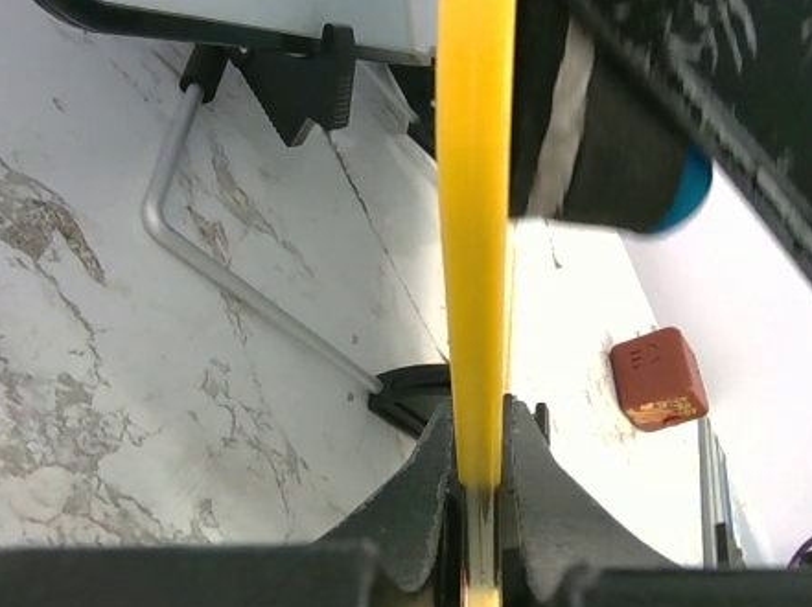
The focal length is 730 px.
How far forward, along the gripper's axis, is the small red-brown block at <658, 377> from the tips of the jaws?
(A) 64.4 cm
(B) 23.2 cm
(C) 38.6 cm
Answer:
B
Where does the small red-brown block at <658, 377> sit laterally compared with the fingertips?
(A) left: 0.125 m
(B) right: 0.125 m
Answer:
B
